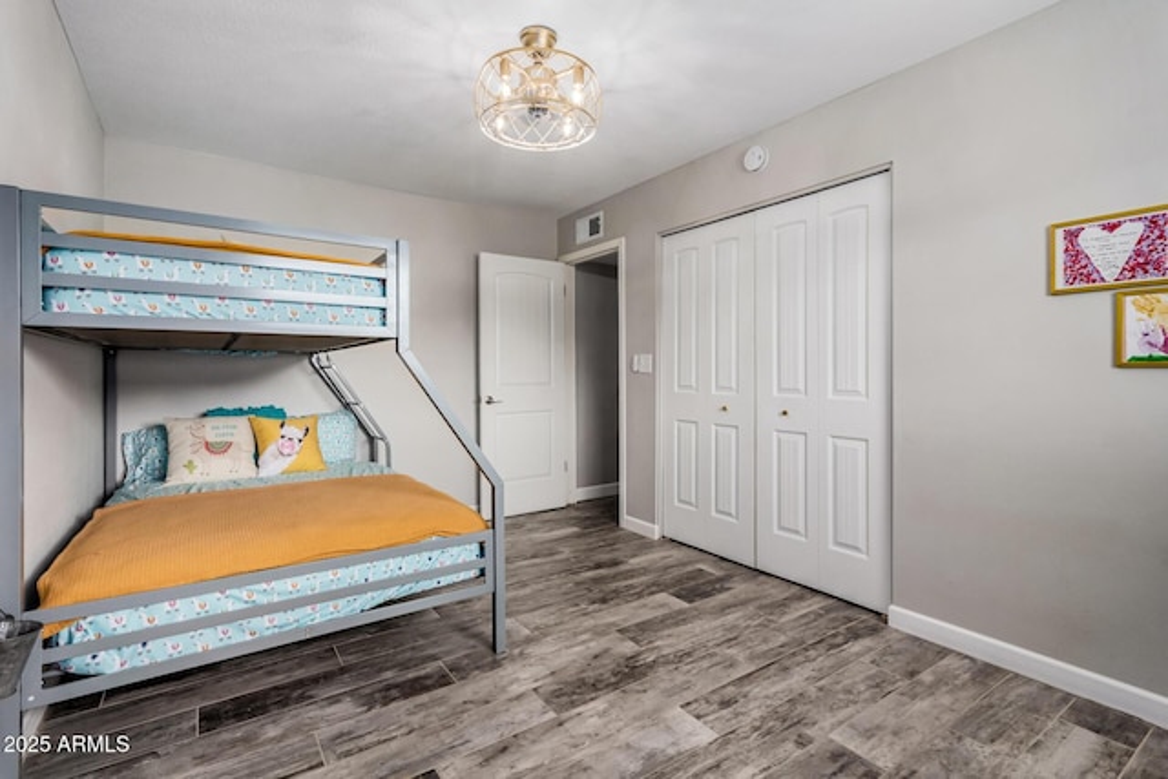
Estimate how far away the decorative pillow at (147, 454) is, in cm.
311.3
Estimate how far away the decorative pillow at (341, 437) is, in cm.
367.2
